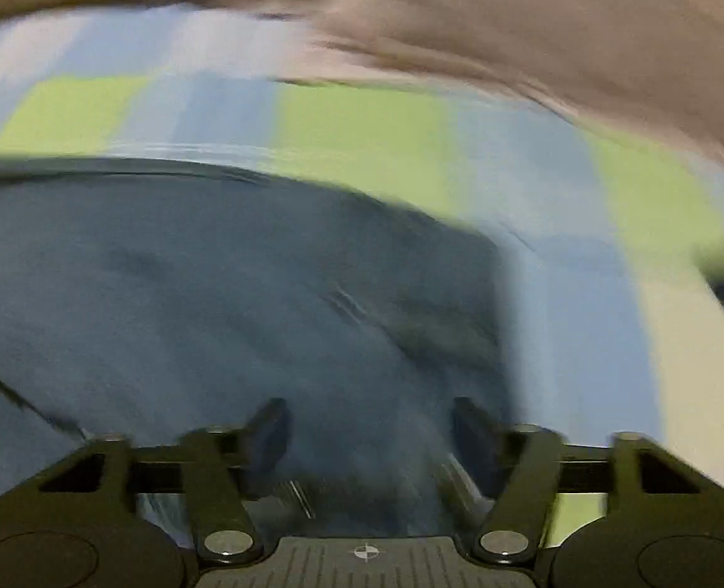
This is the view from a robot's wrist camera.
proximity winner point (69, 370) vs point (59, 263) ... point (69, 370)
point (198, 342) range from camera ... 23.3 cm
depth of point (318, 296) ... 25.6 cm
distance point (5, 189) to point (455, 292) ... 34.4 cm
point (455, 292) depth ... 26.5 cm
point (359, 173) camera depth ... 32.3 cm
